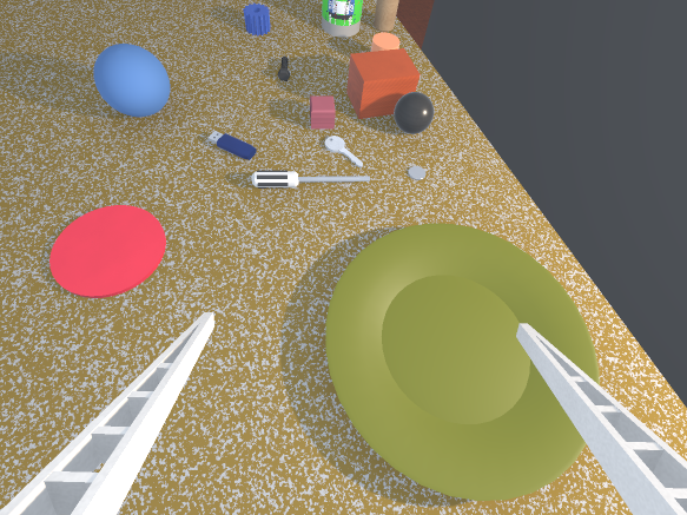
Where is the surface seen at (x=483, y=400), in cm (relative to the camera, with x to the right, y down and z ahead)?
(10.4, 10.5, 27.9)

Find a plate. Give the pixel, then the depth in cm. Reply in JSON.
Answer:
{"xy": [455, 361], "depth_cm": 29.2}

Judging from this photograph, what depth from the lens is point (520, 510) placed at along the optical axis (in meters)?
0.251

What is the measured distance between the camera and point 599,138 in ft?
2.156

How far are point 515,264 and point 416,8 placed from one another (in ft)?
6.617

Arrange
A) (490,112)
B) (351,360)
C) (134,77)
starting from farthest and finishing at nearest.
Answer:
(490,112), (134,77), (351,360)

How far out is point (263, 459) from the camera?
0.832ft

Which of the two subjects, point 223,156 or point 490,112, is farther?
point 490,112

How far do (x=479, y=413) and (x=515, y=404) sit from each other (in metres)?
0.030

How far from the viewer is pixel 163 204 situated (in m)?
0.345

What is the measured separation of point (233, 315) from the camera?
0.984ft

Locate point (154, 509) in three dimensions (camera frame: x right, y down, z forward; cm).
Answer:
(-11.7, 15.6, 23.6)

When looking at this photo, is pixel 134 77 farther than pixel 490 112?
No

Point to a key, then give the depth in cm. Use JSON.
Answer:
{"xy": [339, 147], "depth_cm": 39.3}

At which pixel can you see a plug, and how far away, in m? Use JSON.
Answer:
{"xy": [232, 145], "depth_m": 0.375}

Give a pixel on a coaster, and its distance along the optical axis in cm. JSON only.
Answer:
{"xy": [107, 251], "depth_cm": 31.3}

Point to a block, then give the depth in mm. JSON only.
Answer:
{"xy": [322, 112], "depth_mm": 388}

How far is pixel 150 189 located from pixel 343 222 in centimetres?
18.4

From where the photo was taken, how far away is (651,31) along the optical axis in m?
0.538

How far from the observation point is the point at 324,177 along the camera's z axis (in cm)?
36.2

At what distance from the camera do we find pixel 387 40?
0.449 m

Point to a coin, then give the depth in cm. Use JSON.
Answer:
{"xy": [416, 172], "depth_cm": 38.7}

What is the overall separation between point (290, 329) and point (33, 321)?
0.193 meters
